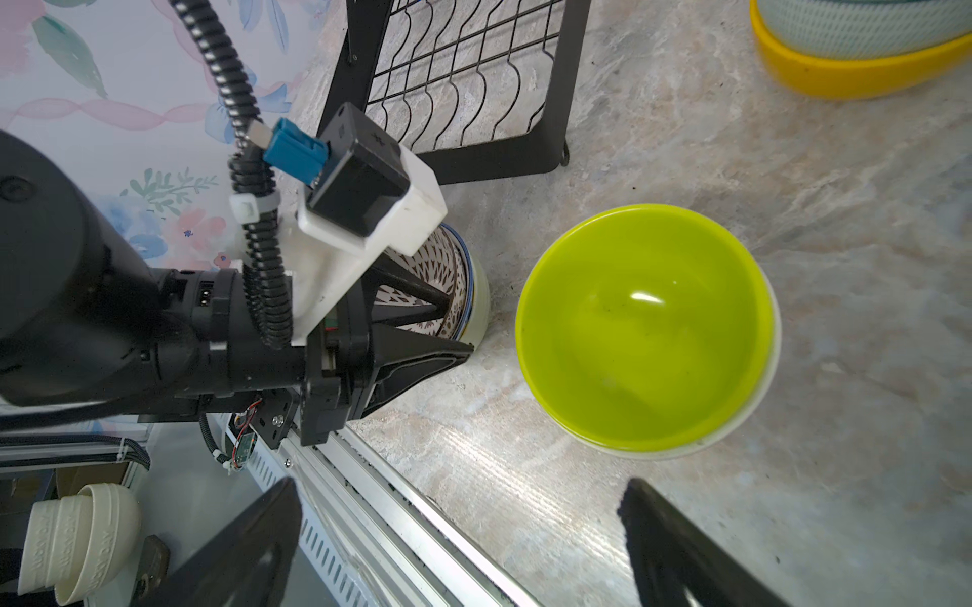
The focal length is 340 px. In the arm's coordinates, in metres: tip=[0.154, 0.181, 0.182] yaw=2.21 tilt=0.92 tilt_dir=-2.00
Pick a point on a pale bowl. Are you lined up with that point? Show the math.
Pale bowl: at (775, 337)
Going straight down, the gripper lands at: (600, 450)
Gap right in the picture ~ 0.089 m
Gap up in the picture ~ 0.048 m
Picture right, in the arm's axes = (cos(yaw), sin(yaw)) = (cos(2.21), sin(2.21)) = (-0.597, 0.803)
Picture up, in the arm's axes = (-sin(yaw), cos(yaw)) = (-0.803, -0.597)
Move = gap right * picture right + gap up * picture up = 0.089 * (-0.597, 0.803) + 0.048 * (-0.803, -0.597) = (-0.092, 0.043) m
Target = tip + move = (0.154, 0.181) + (-0.092, 0.043) = (0.062, 0.224) m
Length of the move = sqrt((-0.092)**2 + 0.043**2) = 0.102 m
Lined up (within 0.02 m)? 0.102 >= 0.02, so no
